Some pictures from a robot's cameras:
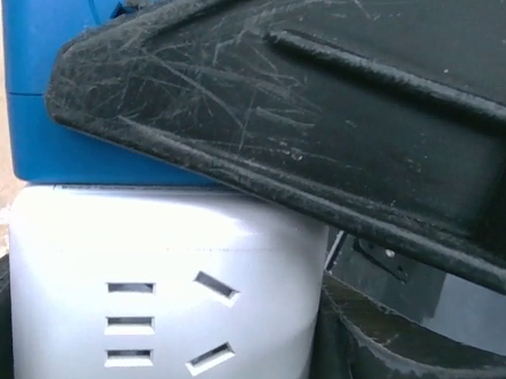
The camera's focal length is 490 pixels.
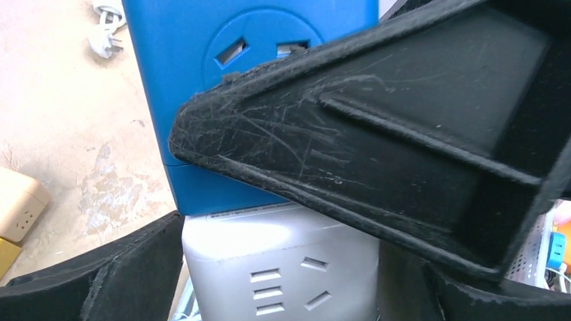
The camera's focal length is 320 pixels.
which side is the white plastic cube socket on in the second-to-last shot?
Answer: left
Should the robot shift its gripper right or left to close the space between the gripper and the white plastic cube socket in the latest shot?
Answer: left
